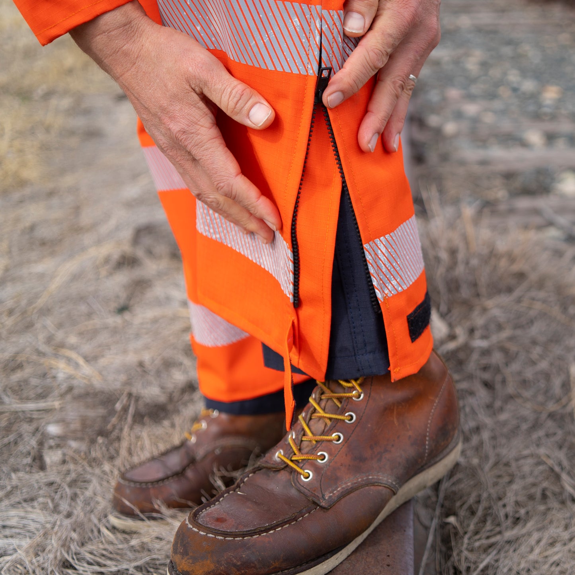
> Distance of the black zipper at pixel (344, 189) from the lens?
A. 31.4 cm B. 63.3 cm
B
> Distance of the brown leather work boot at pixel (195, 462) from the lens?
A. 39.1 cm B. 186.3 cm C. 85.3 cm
C
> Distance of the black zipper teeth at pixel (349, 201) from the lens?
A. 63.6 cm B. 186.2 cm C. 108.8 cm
A
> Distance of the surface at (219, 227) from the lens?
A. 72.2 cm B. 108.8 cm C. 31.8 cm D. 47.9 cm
A
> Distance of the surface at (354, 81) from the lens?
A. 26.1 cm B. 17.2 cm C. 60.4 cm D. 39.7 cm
C
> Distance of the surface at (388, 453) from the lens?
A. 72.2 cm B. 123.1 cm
A
